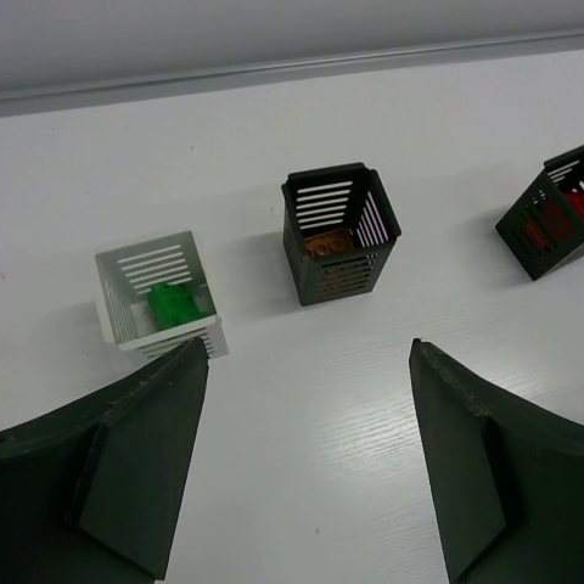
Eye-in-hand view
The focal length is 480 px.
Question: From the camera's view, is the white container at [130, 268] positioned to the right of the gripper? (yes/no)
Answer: no

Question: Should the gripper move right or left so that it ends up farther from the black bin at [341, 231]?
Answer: left

